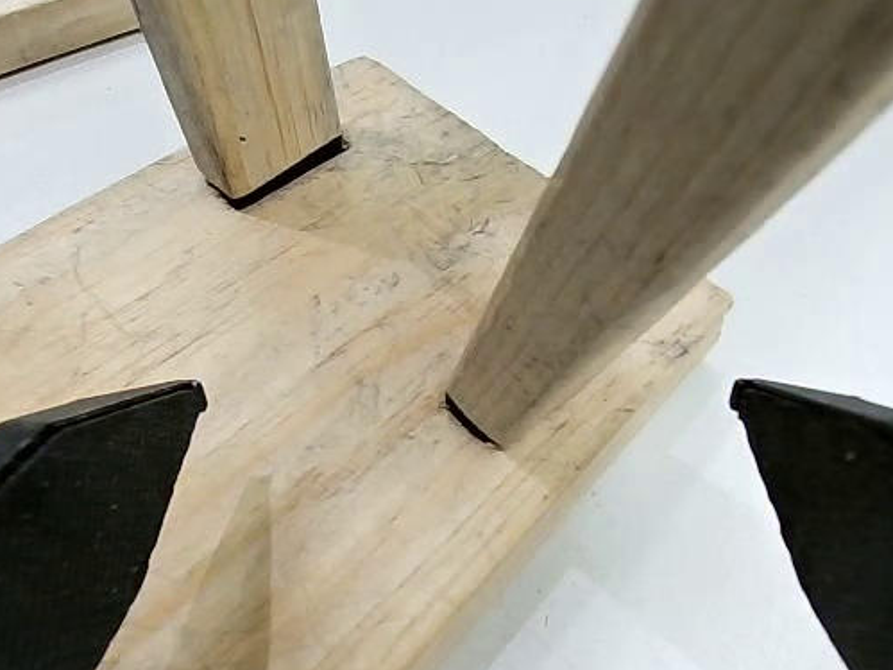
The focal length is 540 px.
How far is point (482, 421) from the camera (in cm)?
11.0
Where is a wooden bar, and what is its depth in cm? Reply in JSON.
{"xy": [790, 15], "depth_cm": 4.2}
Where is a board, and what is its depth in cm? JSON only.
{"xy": [344, 527], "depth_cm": 10.4}
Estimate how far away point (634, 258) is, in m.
0.062
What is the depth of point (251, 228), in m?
0.140
